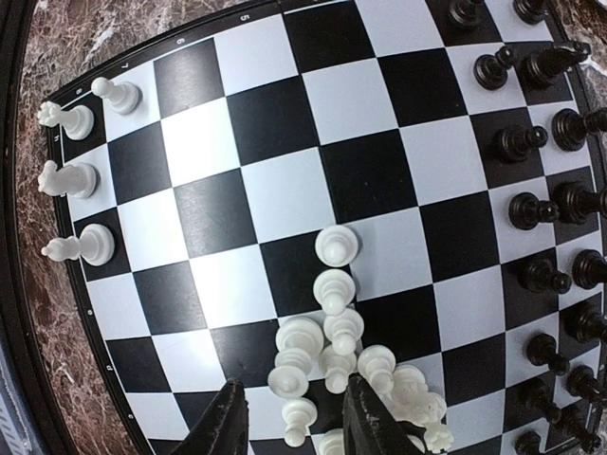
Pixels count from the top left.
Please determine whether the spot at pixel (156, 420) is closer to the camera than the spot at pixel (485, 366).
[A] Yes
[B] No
[B]
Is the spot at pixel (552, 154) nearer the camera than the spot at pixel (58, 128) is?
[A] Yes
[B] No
[A]
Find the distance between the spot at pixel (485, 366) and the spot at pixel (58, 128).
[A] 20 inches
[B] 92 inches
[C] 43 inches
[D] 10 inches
[D]
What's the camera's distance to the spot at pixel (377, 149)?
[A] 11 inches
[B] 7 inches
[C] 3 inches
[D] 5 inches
[D]
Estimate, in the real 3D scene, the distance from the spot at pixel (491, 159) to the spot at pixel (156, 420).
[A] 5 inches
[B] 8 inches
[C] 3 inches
[B]
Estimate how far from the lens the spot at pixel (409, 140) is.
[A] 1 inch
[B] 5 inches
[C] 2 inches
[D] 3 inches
[B]
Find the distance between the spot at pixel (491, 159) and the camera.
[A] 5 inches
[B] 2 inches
[A]
